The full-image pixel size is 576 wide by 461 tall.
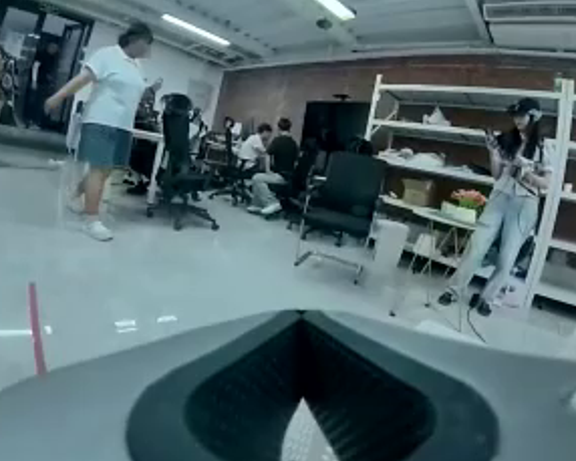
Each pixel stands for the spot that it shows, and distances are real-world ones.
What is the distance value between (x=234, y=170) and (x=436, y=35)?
3.341m

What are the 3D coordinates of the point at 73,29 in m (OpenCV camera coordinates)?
(-3.961, -3.408, 4.036)

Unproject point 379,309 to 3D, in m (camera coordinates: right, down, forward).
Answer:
(0.588, 0.524, 1.966)

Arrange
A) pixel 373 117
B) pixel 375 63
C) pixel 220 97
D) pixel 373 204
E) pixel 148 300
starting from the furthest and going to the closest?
pixel 220 97
pixel 375 63
pixel 373 117
pixel 373 204
pixel 148 300

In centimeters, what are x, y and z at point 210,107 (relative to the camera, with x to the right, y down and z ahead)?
(-149.1, -227.5, 531.1)

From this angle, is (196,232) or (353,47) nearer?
(196,232)

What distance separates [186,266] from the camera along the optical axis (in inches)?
77.38

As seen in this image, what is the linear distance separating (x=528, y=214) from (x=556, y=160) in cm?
79.8

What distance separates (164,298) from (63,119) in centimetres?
526.6

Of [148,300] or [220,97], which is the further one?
[220,97]

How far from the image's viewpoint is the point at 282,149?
3.894 metres

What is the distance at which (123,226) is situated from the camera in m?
2.333

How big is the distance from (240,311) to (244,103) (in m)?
4.766

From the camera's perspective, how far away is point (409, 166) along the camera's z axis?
3026 mm

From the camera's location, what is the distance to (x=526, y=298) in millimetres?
2240

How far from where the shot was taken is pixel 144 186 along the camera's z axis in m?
3.535

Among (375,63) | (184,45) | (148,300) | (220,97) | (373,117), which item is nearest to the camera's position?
(148,300)

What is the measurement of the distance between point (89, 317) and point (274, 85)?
4976 millimetres

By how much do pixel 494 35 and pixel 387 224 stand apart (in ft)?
7.709

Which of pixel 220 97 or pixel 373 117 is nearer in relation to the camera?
pixel 373 117

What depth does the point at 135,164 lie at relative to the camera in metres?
3.248

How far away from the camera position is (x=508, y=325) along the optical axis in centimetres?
191.2

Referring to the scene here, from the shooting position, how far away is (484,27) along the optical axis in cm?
245.0
